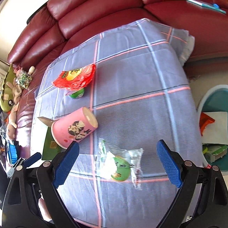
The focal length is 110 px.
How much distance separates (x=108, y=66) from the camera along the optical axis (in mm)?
273

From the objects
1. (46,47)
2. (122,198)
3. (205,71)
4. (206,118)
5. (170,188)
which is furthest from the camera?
(46,47)

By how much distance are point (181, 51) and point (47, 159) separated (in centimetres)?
55.9

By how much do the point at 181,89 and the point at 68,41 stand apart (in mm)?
835

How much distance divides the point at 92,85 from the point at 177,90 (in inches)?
8.19

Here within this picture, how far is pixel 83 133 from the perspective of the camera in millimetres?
203

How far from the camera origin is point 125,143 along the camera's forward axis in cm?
19.8

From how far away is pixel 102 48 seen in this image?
31.5 centimetres

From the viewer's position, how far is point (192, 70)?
427 millimetres

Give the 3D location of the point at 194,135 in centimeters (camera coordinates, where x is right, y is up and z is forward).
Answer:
(13.7, -3.8, 14.5)

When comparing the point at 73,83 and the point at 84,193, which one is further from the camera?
the point at 73,83

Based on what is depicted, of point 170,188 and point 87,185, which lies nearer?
point 170,188

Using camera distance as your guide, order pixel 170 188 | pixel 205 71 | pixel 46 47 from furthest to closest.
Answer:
1. pixel 46 47
2. pixel 205 71
3. pixel 170 188

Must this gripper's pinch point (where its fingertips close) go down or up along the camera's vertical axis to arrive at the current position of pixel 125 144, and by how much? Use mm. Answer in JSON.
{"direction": "down", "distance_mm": 22}

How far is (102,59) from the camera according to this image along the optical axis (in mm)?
294

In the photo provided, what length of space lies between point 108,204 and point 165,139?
18.5 cm

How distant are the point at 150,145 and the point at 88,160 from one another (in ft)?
0.46

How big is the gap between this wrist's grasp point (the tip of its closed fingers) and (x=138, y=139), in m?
0.07

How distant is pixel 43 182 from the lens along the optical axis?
5.0 cm

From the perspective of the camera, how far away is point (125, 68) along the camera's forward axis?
24.7 cm

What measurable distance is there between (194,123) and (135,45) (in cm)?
25.0

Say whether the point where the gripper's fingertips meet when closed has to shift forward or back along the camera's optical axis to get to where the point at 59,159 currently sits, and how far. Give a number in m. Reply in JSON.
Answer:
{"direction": "back", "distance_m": 0.051}

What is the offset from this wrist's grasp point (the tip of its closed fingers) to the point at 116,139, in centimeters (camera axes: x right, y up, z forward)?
(-0.1, -1.5, 7.9)

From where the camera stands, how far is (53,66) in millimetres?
469

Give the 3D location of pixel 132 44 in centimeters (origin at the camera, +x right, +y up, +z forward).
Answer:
(5.0, 20.2, 26.3)

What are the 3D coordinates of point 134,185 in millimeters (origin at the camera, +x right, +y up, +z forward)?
(37, -134, 166)
